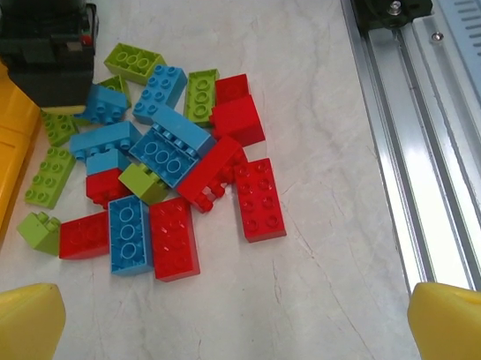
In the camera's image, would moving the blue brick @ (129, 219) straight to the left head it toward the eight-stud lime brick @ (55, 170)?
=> yes
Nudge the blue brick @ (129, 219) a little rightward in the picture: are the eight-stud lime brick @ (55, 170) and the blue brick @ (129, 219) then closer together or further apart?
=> further apart
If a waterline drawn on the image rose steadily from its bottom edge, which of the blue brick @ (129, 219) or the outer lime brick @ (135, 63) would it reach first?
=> the blue brick
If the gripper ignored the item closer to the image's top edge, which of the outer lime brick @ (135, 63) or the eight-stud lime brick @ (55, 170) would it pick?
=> the eight-stud lime brick
